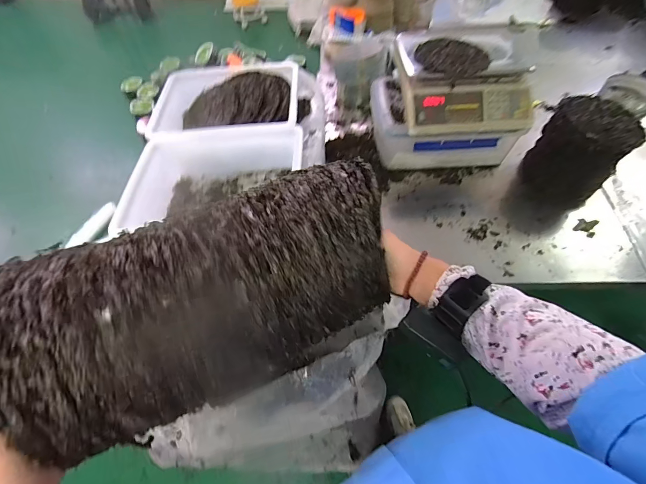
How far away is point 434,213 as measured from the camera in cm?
101.6

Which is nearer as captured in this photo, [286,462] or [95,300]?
[95,300]

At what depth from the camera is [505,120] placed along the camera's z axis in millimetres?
936

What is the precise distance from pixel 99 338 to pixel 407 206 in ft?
3.009

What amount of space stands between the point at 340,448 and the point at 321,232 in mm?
882

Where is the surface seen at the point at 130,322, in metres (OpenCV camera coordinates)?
(-0.161, 0.067, 0.281)

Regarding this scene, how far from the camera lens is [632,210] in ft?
3.389

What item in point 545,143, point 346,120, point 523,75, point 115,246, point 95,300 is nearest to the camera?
point 95,300

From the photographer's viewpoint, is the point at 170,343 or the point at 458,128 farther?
the point at 458,128

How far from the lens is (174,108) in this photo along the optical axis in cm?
96.6

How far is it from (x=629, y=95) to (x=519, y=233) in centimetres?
100.1

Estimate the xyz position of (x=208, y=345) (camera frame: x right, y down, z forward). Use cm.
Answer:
(-10.2, 9.3, 30.0)

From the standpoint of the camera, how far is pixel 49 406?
262 millimetres

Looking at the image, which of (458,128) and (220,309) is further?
(458,128)

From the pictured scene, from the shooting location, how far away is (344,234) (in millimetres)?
343

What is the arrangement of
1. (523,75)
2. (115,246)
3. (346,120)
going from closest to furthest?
(115,246) → (523,75) → (346,120)

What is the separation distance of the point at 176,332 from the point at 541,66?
2.338 meters

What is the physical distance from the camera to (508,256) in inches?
36.99

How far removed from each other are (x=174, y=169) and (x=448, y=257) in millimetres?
782

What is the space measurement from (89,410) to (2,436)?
2.30 inches

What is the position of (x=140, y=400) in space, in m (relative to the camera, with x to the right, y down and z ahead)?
(-0.157, 0.137, 0.289)

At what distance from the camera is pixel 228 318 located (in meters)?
0.304

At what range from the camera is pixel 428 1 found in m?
1.568
